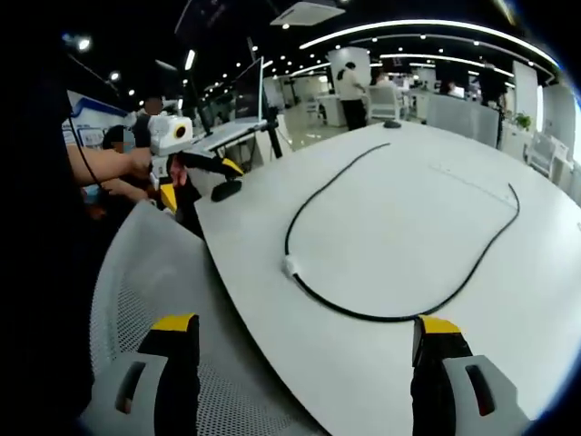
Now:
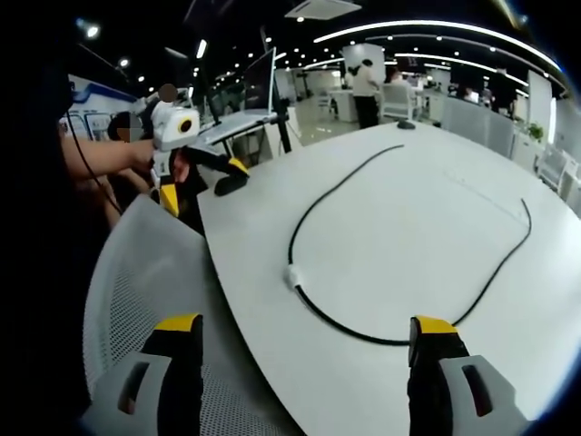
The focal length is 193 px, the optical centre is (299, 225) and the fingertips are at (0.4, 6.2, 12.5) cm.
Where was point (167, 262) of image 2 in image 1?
[169, 267]
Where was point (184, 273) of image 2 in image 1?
[187, 276]
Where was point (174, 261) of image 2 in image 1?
[176, 265]
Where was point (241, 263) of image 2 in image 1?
[240, 260]
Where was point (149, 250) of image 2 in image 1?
[151, 254]
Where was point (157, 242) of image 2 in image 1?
[159, 247]
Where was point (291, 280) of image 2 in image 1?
[288, 270]
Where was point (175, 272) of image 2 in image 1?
[178, 276]
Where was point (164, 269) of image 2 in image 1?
[167, 273]
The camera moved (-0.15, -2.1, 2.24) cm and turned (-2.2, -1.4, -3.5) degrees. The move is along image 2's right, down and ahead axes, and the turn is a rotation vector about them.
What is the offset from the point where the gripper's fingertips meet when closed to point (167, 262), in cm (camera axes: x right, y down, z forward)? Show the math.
Same point in image 1: (169, 267)
Lens distortion: too large to triangulate
Depth ≈ 24.6 cm
Right of the camera ≈ -20.6 cm
Down from the camera ≈ 5.8 cm
Offset = (right, down, depth) - fingertips = (-20.6, 5.8, 24.6) - (0.4, 6.2, 12.5) = (-21.0, -0.4, 12.1) cm
If I closed now, would that point be between the fingertips? no
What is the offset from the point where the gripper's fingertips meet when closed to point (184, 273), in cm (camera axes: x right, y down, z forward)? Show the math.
Same point in image 1: (187, 276)
Lens distortion: too large to triangulate
Depth ≈ 26.3 cm
Right of the camera ≈ -18.4 cm
Down from the camera ≈ 7.7 cm
Offset = (right, down, depth) - fingertips = (-18.4, 7.7, 26.3) - (0.4, 6.2, 12.5) = (-18.8, 1.5, 13.8) cm
If I closed now, would that point be between the fingertips? no
